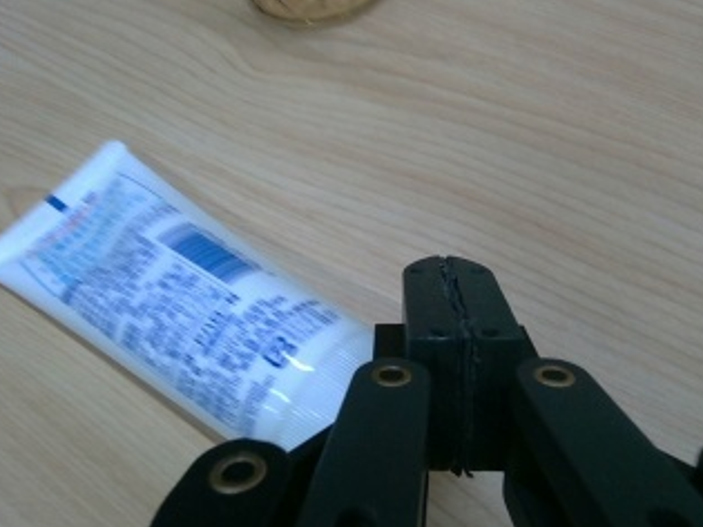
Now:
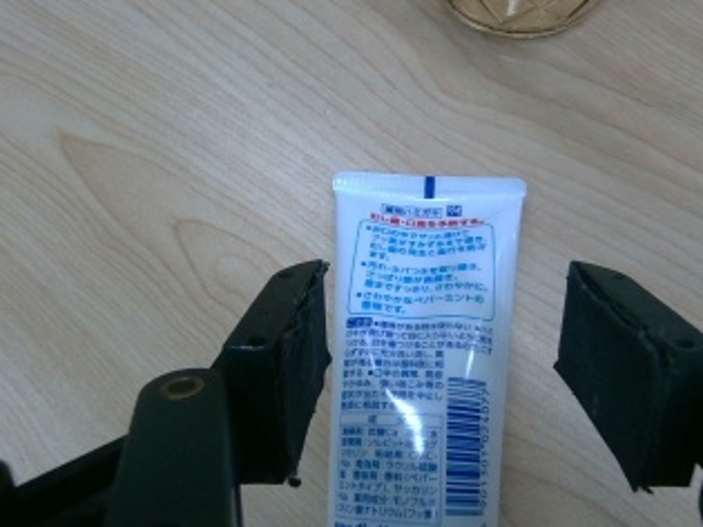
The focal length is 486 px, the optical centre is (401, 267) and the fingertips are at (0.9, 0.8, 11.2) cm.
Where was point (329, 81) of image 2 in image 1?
[159, 74]
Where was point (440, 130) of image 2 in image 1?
[251, 95]
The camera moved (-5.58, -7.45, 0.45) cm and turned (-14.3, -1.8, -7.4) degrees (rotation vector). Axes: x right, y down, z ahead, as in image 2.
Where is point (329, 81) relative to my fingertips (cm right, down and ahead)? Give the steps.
Match in image 1: (159, 74)
Lens distortion: small
With the camera's turn undone = (159, 74) rotated by (14.3, 1.8, 7.4) degrees = (181, -116)
Disparity in y = -116 − 81 = -197 px
Pixels from centre = -116 − 267 = -383 px
Depth = (focal length × move down − pixels from centre × move ahead) ÷ disparity = (486 × (-7.45) − (-383) × 0.45) ÷ (-197) = (-3620.7 − (-172.35)) ÷ (-197) = -3448.35 ÷ (-197) = 17.5 cm
Right of the camera = (x − centre x) × depth ÷ focal length = (329 − 401) × 17.5 ÷ 486 = -2.6 cm
Down from the camera = (y − centre y) × depth ÷ focal length = (81 − 267) × 17.5 ÷ 486 = -6.7 cm
Offset = (right, down, depth) − fingertips = (-2.6, -6.7, 17.5) − (0.9, 0.8, 11.2) = (-3.5, -7.5, 6.3) cm
Between the fingers? no
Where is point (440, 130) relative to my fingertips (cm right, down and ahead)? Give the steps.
Match in image 1: (251, 95)
Lens distortion: small
With the camera's turn undone = (251, 95) rotated by (14.3, 1.8, 7.4) degrees = (283, -76)
Disparity in y = -76 − 130 = -206 px
Pixels from centre = -76 − 267 = -343 px
Depth = (focal length × move down − pixels from centre × move ahead) ÷ disparity = (486 × (-7.45) − (-343) × 0.45) ÷ (-206) = (-3620.7 − (-154.35)) ÷ (-206) = -3466.35 ÷ (-206) = 16.8 cm
Right of the camera = (x − centre x) × depth ÷ focal length = (440 − 401) × 16.8 ÷ 486 = 1.3 cm
Down from the camera = (y − centre y) × depth ÷ focal length = (130 − 267) × 16.8 ÷ 486 = -4.7 cm
Offset = (right, down, depth) − fingertips = (1.3, -4.7, 16.8) − (0.9, 0.8, 11.2) = (0.4, -5.5, 5.6) cm
Between the fingers? no
